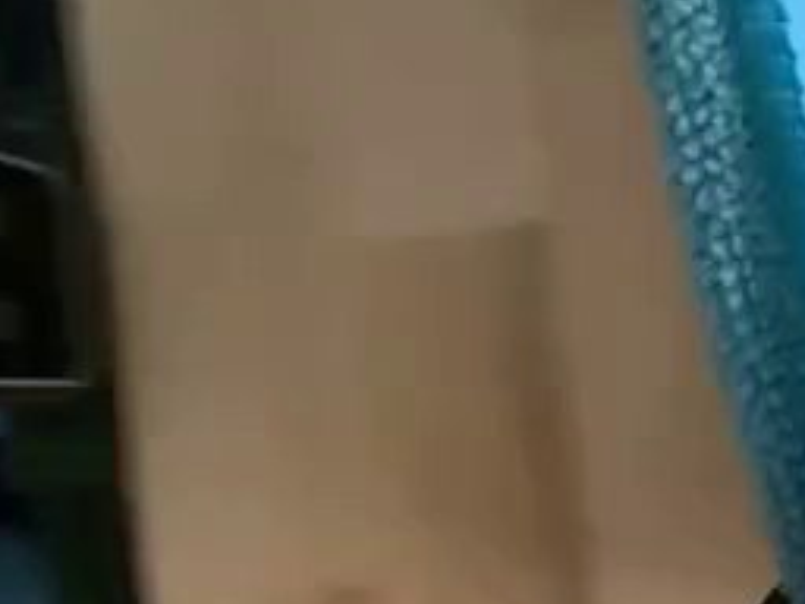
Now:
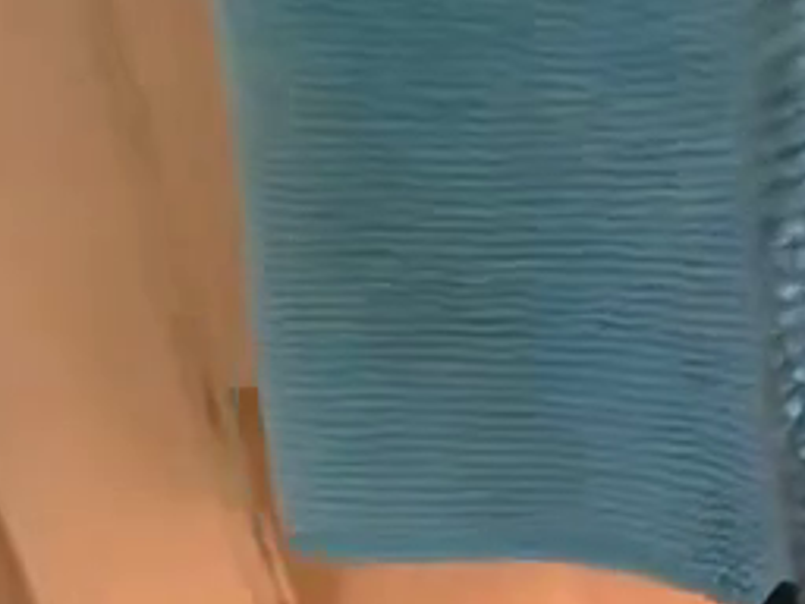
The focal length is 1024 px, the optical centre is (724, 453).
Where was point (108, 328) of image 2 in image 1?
[714, 419]
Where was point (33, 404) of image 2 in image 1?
[639, 478]
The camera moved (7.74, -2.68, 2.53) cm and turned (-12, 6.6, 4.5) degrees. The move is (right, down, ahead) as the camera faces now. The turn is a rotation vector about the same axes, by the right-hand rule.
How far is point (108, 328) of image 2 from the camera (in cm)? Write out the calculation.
Match in image 1: (714, 419)
Lens distortion: small
With the camera's turn undone = (714, 419) rotated by (12, -6.6, -4.5) degrees = (582, 204)
Parallax in x = 582 - 108 = 474 px
Pixels from centre = 582 - 724 = -142 px
Depth = (focal length × move right - pixels from centre × move ahead) / parallax = (1024 × 7.74 - (-142) × 2.53) / 474 = (7925.76 - (-359.26)) / 474 = 8285.02 / 474 = 17.5 cm
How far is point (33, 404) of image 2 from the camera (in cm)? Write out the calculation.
Match in image 1: (639, 478)
Lens distortion: too large to triangulate
Depth ≈ 17.4 cm
